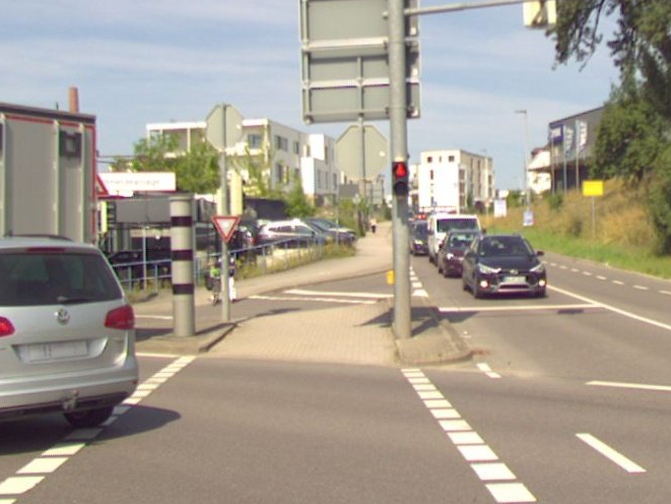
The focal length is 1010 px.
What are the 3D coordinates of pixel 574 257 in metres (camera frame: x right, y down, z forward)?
(10.36, 0.24, 43.36)

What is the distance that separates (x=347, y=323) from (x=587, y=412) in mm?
11393

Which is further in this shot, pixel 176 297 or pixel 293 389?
pixel 293 389

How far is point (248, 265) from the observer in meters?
45.2

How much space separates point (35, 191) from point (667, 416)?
10111 mm

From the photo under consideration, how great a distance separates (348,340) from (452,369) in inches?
167

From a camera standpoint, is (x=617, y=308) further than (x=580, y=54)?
No

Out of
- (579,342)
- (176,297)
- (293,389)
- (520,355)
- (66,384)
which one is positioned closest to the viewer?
(66,384)

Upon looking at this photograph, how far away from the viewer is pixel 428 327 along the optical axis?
18.1 meters

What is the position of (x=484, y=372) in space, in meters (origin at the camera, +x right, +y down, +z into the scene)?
(2.02, 1.57, 13.49)

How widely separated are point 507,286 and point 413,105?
8.19 meters

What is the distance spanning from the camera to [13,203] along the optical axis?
50.0 feet

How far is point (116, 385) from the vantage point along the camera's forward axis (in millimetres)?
7649

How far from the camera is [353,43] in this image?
16729 mm

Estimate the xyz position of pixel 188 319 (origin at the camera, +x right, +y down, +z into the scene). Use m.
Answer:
(-1.20, 0.54, 8.44)

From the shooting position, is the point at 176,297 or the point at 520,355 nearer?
the point at 176,297

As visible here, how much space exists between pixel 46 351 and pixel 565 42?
130 feet

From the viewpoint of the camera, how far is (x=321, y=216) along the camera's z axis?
3031 inches

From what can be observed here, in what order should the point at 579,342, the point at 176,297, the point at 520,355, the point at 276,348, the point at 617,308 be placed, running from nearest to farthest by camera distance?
the point at 176,297, the point at 520,355, the point at 579,342, the point at 276,348, the point at 617,308

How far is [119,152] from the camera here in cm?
1632

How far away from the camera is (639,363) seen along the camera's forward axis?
532 inches

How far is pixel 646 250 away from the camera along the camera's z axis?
37.2 meters

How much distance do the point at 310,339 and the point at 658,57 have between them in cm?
3081
